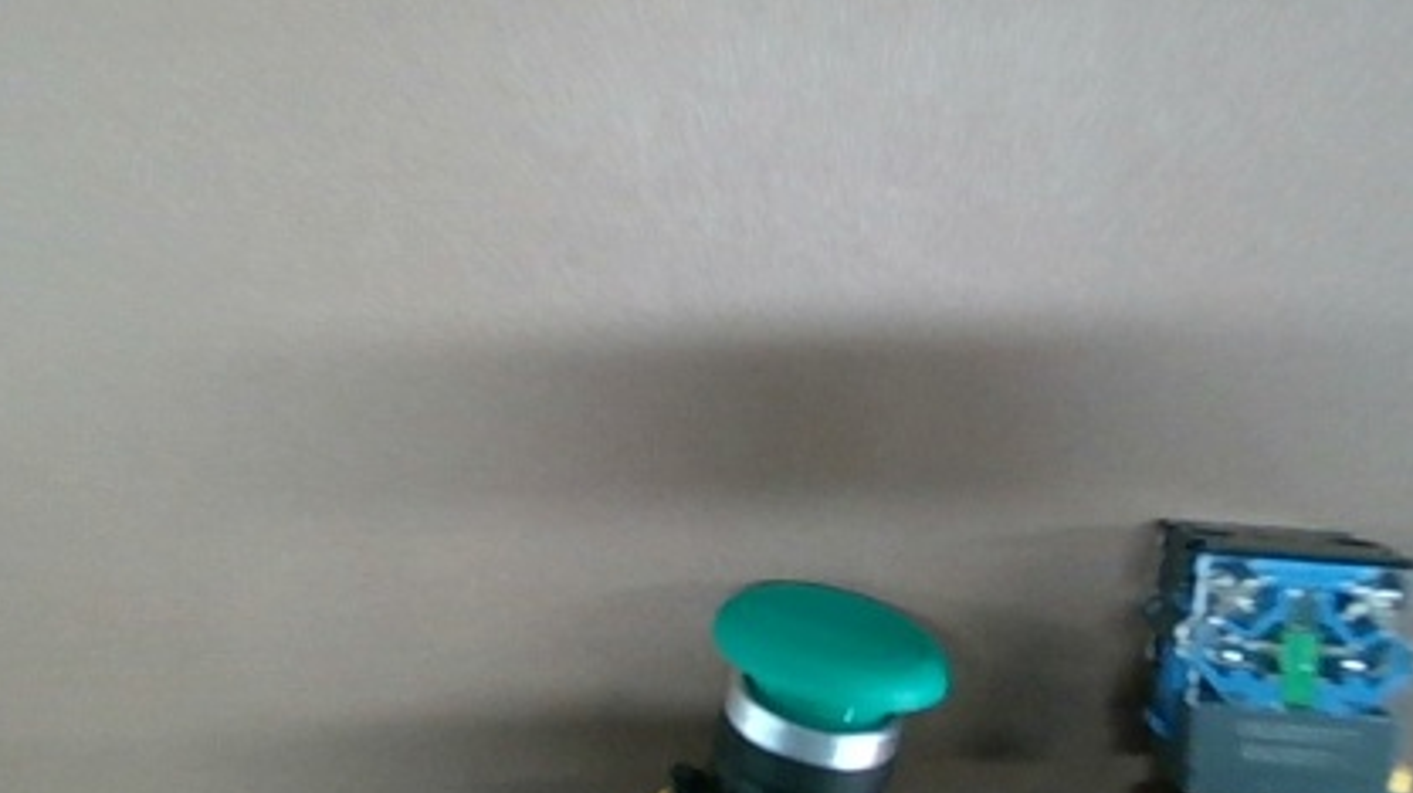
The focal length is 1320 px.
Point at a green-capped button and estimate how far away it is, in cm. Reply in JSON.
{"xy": [831, 659], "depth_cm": 20.4}
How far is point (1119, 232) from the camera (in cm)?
21.8
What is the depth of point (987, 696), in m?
0.229
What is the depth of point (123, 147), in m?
0.227
